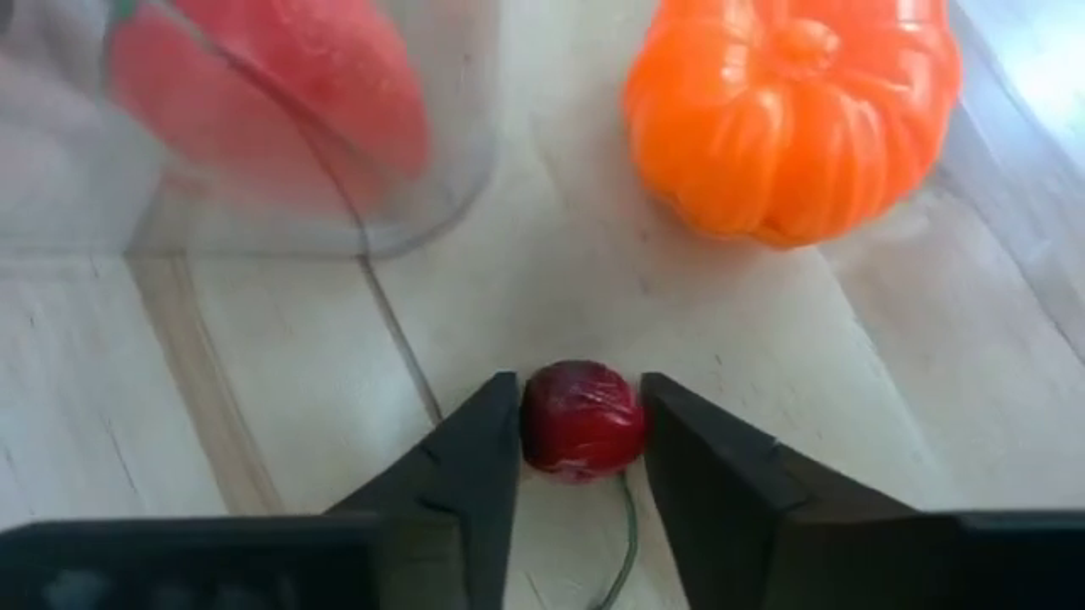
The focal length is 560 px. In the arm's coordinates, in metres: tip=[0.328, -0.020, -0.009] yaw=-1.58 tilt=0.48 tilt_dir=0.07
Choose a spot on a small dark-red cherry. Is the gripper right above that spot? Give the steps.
Small dark-red cherry: at (582, 421)
Going straight down, the gripper lands at: (596, 398)
Gap right in the image ~ -0.004 m
Gap up in the image ~ -0.003 m
Image right, in the arm's axes = (cos(yaw), sin(yaw)) = (cos(-1.58), sin(-1.58)) = (-0.009, -1.000)
Image up, in the arm's axes = (-sin(yaw), cos(yaw)) = (1.000, -0.009)
Move = gap right * image right + gap up * image up = -0.004 * (-0.009, -1.000) + (-0.003) * (1.000, -0.009) = (-0.003, 0.004) m
New position = tip + move = (0.328, -0.020) + (-0.003, 0.004) = (0.325, -0.016) m
Length of the move = sqrt((-0.003)**2 + 0.004**2) = 0.005 m
Lined up (within 0.02 m)? 0.005 < 0.02, so yes
